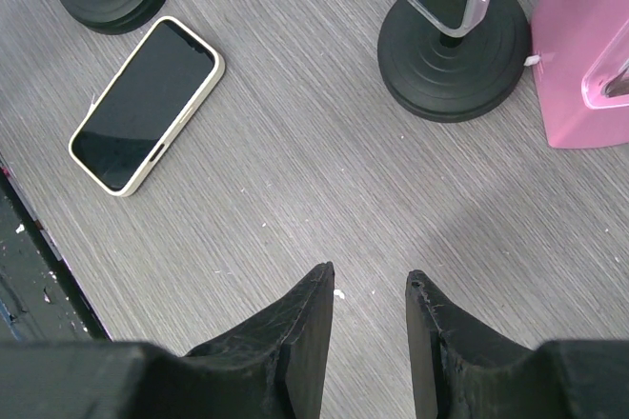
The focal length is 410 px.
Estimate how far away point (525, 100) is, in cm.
30.8
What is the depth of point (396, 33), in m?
0.310
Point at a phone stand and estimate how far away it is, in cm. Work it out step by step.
Location: (450, 76)
Opposite edges: (378, 61), (524, 61)
Span in the image = 524 - 378 = 146 px
Actual span ≈ 10.7 cm
Depth = focal length * actual span / span in the image = 410 * 10.7 / 146 = 30.0 cm
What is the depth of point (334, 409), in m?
0.321
